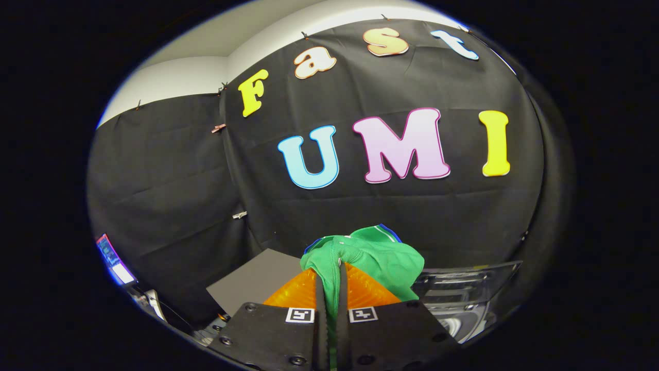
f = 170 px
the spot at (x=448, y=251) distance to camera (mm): 639
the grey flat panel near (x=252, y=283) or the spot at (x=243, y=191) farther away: spot at (x=243, y=191)
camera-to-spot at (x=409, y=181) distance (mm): 628
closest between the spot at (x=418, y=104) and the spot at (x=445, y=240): spot at (x=418, y=104)
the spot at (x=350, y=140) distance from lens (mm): 669
